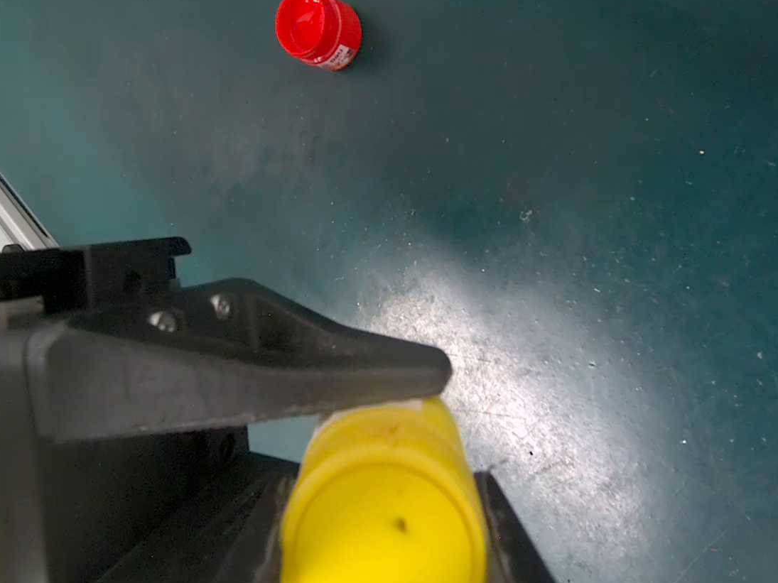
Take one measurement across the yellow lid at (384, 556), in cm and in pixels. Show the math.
Actual size ≈ 3.2 cm
Edges: (283, 556), (485, 556)
Apparent size = 485 - 283 = 202 px
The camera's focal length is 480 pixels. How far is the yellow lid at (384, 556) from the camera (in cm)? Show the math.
Distance from the camera = focal length · actual size / apparent size = 480 · 3.2 / 202 = 7.6 cm
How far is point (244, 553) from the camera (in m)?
0.08
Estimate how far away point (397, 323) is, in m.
0.26
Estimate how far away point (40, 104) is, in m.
0.41
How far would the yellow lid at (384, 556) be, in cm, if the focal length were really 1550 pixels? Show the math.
Distance from the camera = focal length · actual size / apparent size = 1550 · 3.2 / 202 = 24.6 cm
